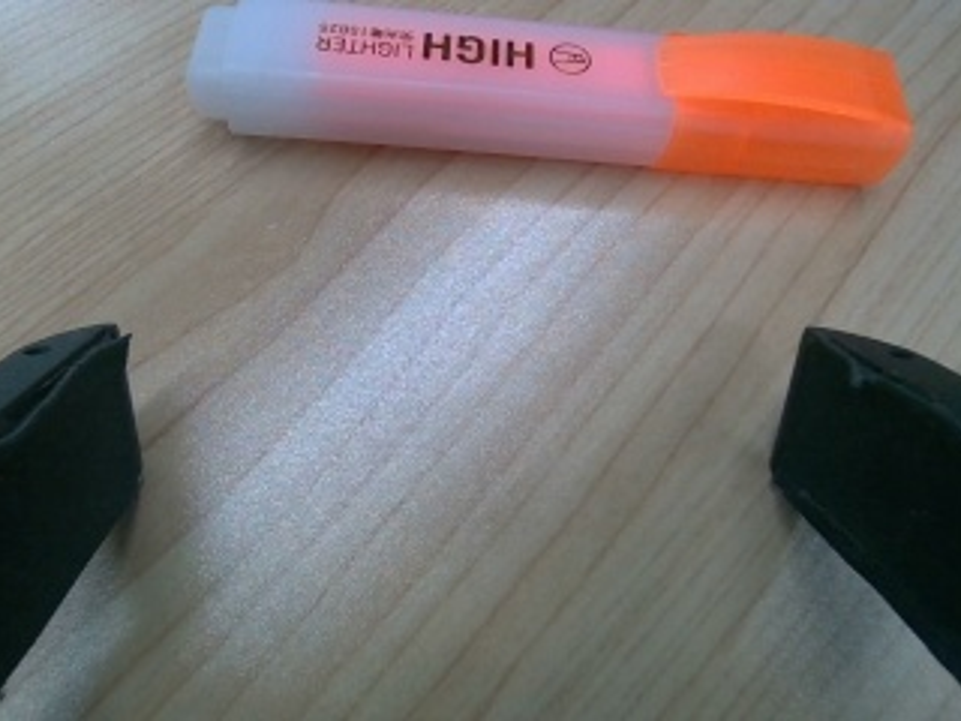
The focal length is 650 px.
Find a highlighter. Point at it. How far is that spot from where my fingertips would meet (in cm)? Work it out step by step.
Where the fingertips would meet: at (473, 398), depth ≈ 11.2 cm
Highlighter: at (545, 91), depth ≈ 10.5 cm
Forward = object depth - fingertip depth = 10.5 - 11.2 = -0.7 cm
Right of the fingertips ≈ 1.1 cm
Down from the fingertips ≈ -5.0 cm
Distance = √(forward² + right² + down²) = √((-0.7)² + 1.1² + (-5.0)²) = 5.2 cm
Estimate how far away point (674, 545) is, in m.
0.091
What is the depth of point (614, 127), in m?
0.107
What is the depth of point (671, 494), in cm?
9.3
